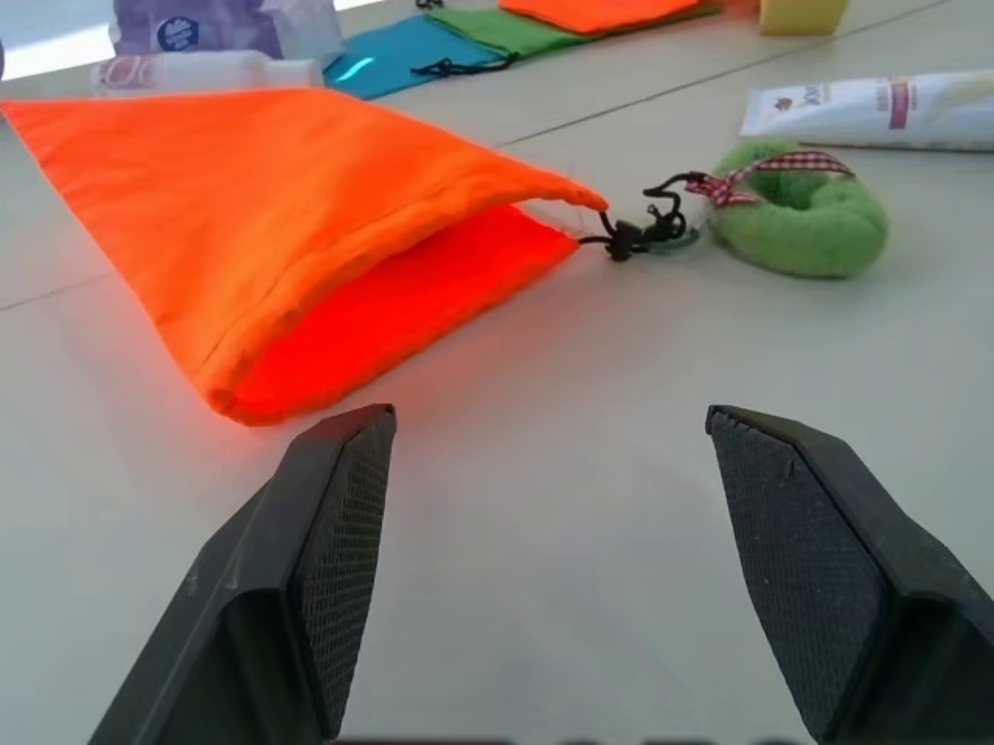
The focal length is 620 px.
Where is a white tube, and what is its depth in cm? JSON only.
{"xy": [929, 112], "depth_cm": 25.7}
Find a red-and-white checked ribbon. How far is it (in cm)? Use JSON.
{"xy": [719, 190], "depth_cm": 21.4}
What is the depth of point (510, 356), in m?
0.187
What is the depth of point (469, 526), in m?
0.139
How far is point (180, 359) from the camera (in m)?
0.159
